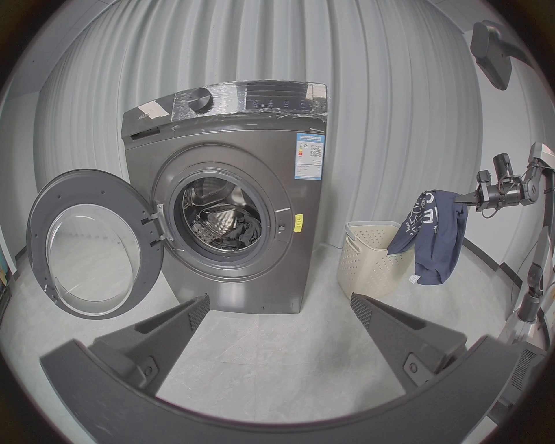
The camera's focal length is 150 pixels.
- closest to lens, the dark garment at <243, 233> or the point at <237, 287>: The point at <237, 287>.
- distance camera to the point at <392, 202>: 94.5 centimeters.
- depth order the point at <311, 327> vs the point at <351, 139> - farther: The point at <351, 139>.
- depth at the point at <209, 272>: 50.5 centimeters.
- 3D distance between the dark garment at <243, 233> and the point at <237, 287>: 23.0 centimeters.
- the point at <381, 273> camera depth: 58.3 centimeters.
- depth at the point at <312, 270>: 90.1 centimeters.
